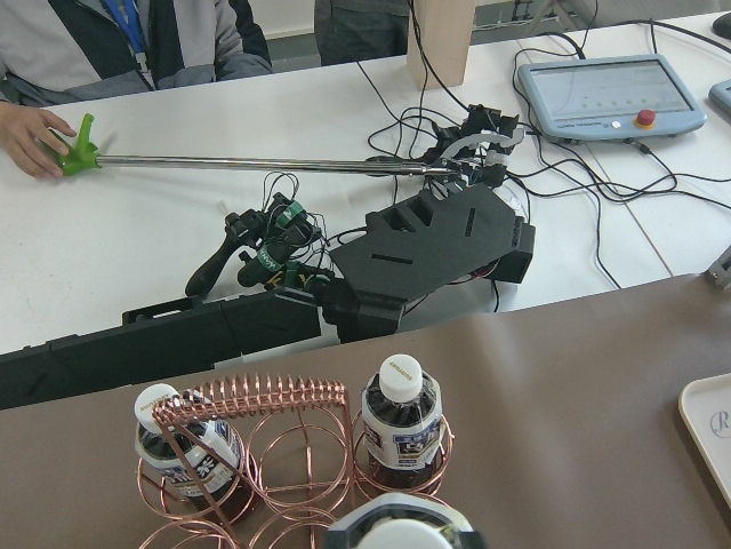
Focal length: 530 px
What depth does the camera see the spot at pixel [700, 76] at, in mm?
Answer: around 1055 mm
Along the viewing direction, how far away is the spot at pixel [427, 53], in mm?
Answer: around 977 mm
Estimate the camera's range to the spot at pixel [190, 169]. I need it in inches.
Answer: around 36.3 in
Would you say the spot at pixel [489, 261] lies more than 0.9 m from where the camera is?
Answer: no
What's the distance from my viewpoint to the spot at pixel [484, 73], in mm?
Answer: around 1067 mm
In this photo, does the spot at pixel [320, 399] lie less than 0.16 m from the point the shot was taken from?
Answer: no
